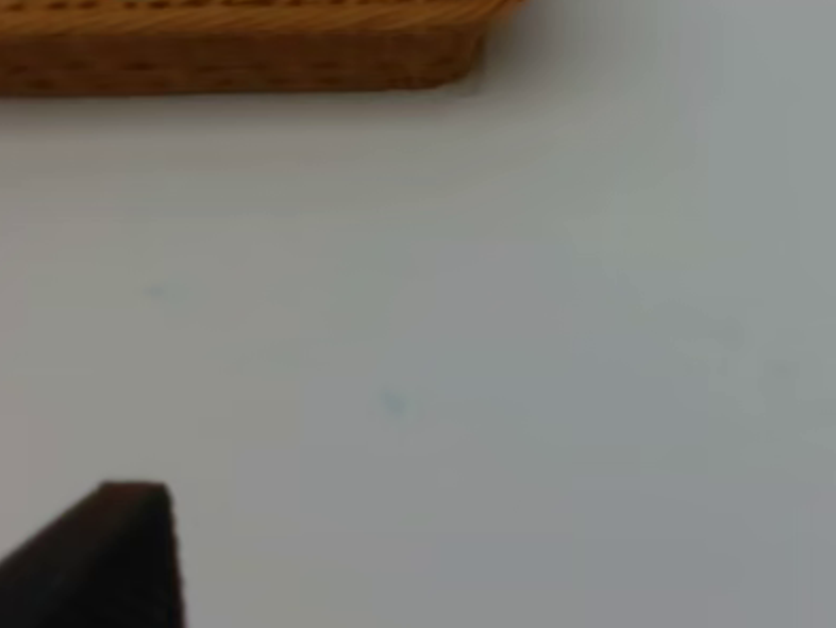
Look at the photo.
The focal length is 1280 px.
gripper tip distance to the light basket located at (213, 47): 16 inches
